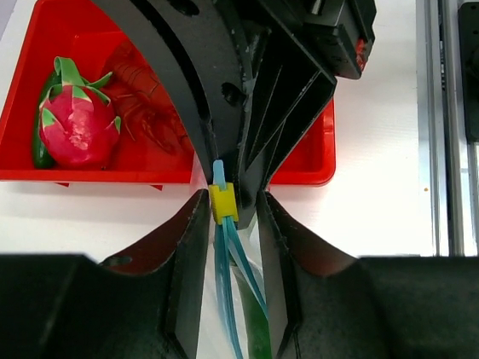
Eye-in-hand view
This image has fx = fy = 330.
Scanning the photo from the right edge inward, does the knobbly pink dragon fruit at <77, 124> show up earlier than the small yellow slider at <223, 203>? No.
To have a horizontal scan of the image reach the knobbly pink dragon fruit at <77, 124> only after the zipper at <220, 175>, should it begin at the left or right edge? Right.
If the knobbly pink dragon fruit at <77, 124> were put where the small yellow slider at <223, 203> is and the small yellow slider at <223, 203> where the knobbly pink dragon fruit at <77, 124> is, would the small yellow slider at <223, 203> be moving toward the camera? No.
